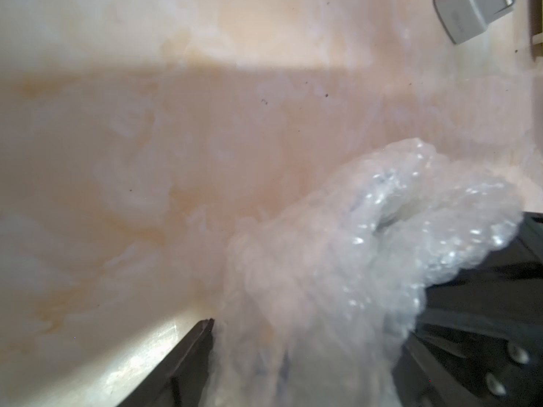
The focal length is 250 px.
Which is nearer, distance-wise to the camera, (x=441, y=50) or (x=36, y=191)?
(x=36, y=191)

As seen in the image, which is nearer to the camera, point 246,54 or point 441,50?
point 246,54

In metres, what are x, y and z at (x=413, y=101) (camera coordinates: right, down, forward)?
(0.113, -0.076, 0.184)

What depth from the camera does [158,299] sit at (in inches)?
4.32

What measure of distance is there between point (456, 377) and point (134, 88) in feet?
0.571

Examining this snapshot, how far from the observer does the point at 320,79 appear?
0.140m

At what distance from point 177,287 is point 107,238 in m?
0.033

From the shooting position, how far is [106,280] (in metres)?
0.101

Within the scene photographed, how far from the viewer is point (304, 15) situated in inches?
5.16

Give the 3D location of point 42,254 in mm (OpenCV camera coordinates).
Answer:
(-77, 16, 92)

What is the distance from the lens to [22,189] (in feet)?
0.290

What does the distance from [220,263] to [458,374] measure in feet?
0.383

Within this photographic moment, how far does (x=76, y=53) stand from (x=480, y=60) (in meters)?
0.332

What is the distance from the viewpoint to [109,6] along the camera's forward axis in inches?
3.70

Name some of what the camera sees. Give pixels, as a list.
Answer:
- wrap [341, 270]

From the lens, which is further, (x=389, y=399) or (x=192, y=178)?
(x=192, y=178)

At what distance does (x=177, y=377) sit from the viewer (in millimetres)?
73

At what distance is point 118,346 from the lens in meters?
0.104
